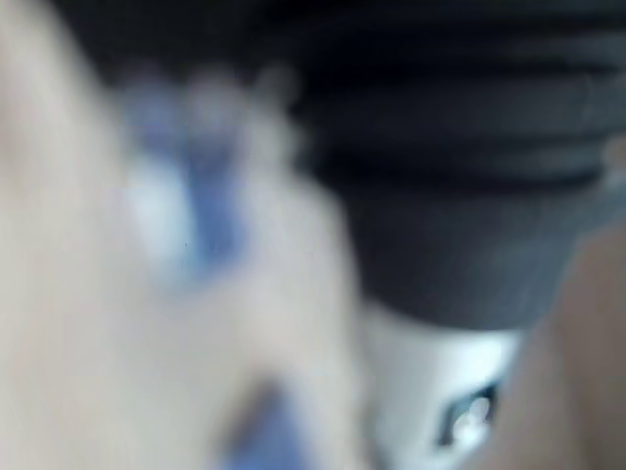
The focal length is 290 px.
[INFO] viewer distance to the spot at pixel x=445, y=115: 8.5 cm
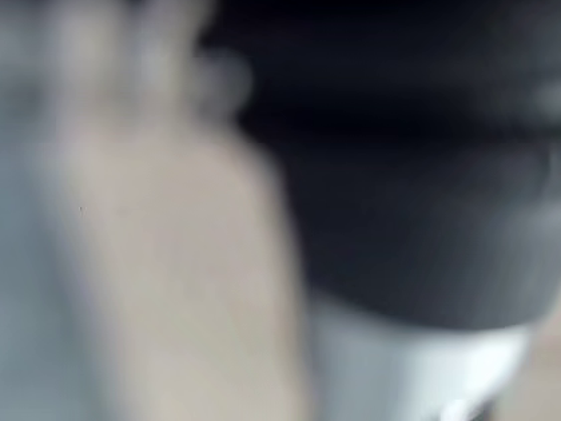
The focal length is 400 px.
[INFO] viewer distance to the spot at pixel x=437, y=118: 6.5 cm
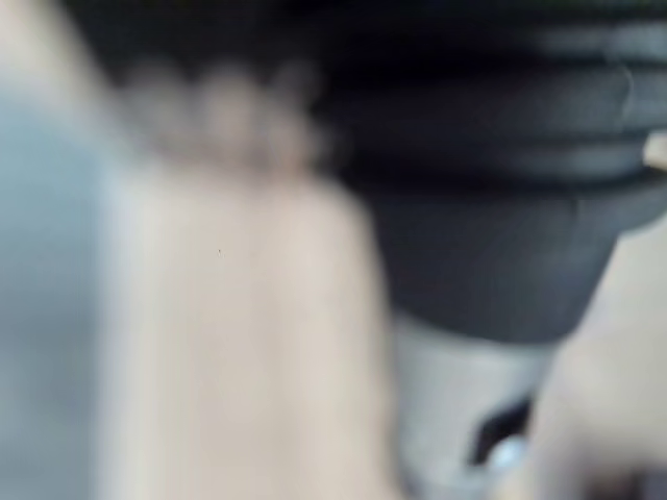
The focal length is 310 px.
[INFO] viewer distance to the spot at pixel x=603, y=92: 7.8 cm
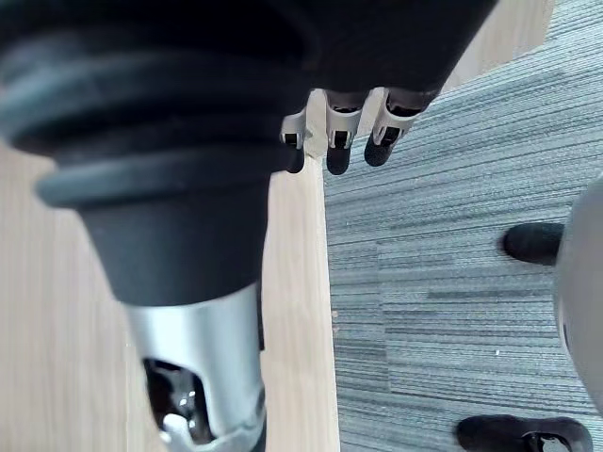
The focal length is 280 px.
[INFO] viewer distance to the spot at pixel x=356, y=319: 60.1 cm
